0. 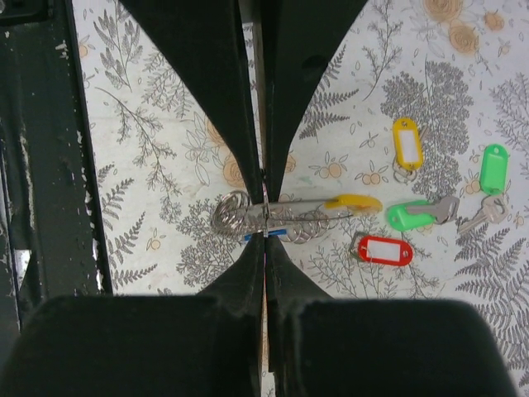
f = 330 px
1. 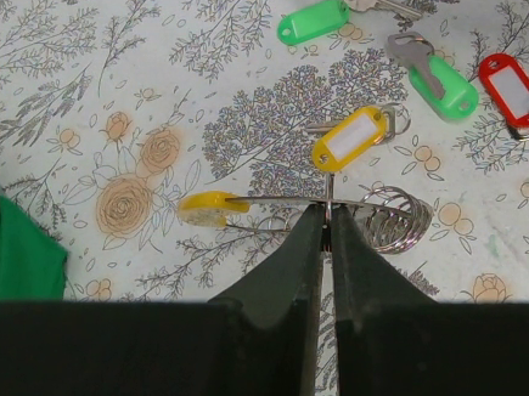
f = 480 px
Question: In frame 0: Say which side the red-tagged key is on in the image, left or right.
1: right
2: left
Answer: 1

